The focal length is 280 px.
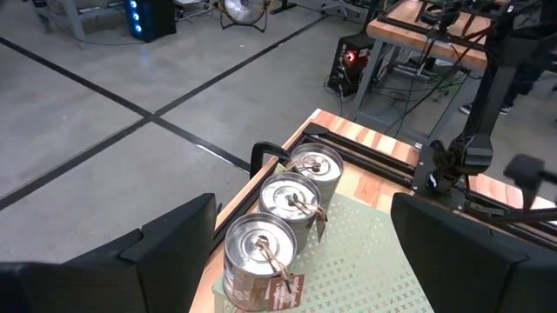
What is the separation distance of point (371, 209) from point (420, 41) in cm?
149.5

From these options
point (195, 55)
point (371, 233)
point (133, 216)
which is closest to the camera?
point (371, 233)

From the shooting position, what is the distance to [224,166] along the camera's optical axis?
188.6 centimetres

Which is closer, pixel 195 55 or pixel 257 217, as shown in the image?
pixel 257 217

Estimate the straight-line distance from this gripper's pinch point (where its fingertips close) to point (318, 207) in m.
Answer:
0.245

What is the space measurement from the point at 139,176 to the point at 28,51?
7.292ft

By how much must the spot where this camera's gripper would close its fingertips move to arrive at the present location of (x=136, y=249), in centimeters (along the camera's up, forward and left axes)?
(-0.1, -4.6, 4.3)

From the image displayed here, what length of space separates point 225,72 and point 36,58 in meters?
1.778

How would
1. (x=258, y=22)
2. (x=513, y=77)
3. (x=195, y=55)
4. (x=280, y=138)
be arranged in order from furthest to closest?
(x=258, y=22) > (x=195, y=55) > (x=280, y=138) > (x=513, y=77)

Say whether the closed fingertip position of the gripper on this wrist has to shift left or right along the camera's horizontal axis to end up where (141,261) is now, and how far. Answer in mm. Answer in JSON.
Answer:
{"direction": "left", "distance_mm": 40}

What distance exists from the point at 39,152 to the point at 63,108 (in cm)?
52.2

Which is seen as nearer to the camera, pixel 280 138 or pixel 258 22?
pixel 280 138

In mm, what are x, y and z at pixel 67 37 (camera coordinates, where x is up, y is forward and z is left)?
(1348, 3072, 2348)

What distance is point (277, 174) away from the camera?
388 mm

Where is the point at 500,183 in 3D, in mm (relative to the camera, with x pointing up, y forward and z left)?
(-70, 813, -643)

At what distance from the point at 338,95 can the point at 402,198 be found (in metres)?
2.864

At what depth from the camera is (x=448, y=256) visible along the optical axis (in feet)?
0.250

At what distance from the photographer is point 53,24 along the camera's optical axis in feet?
10.728

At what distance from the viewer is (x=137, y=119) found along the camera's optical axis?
7.078 feet

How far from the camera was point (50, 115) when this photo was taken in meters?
2.056

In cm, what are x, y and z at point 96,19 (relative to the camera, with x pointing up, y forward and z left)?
(178.9, 354.9, 234.7)

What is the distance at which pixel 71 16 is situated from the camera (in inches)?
111.27

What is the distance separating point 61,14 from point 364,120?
3497 millimetres

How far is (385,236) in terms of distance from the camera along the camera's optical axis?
440 mm

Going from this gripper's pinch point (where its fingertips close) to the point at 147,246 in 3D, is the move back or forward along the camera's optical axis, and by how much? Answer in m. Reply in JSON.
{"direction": "back", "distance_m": 0.045}

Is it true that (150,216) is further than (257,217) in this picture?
Yes

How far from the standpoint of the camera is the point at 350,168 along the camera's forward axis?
764mm
